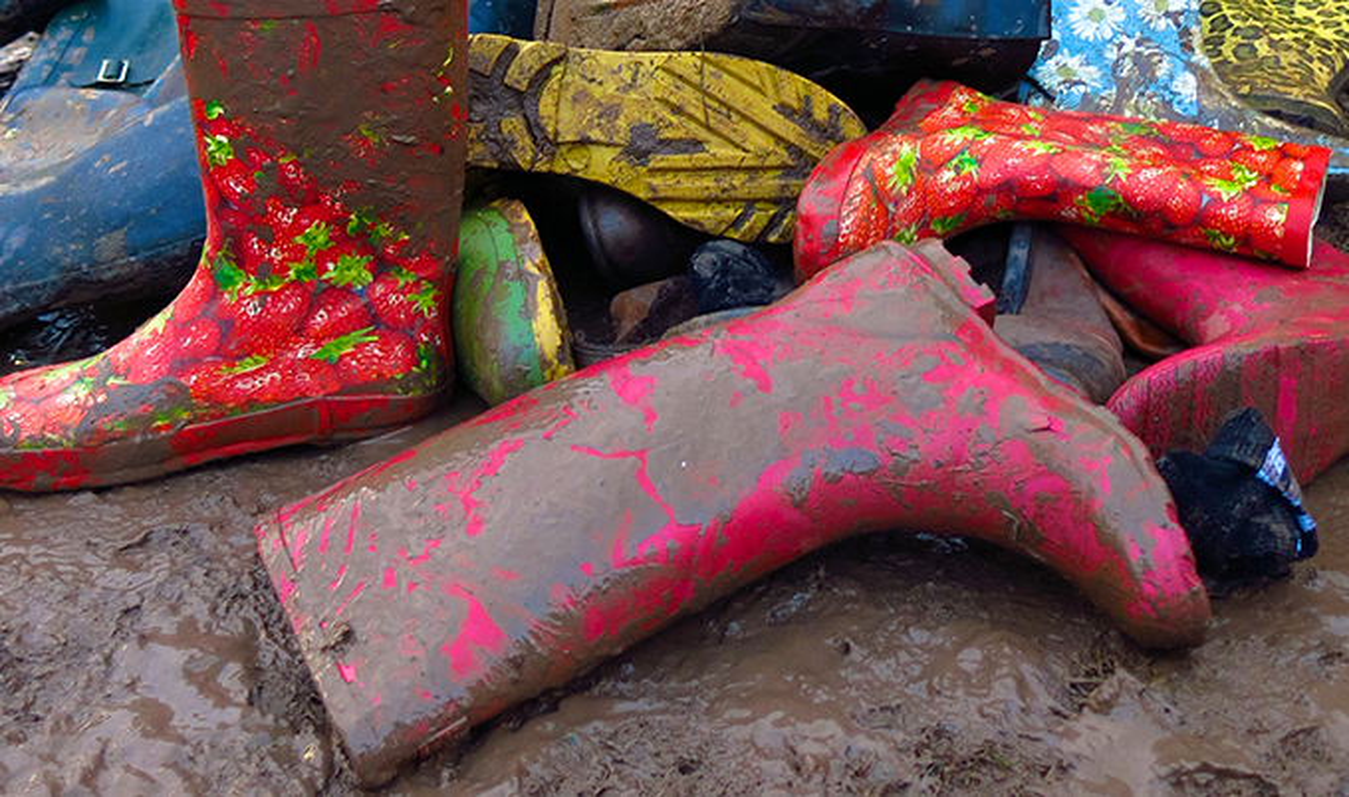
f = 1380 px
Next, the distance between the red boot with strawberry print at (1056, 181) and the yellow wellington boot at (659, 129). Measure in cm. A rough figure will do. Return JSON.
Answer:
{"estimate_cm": 23}
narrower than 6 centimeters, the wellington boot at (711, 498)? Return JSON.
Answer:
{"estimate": false}
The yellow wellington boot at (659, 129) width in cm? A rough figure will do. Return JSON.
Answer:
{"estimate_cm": 9}
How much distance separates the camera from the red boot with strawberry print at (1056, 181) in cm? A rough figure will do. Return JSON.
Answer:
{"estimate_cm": 74}
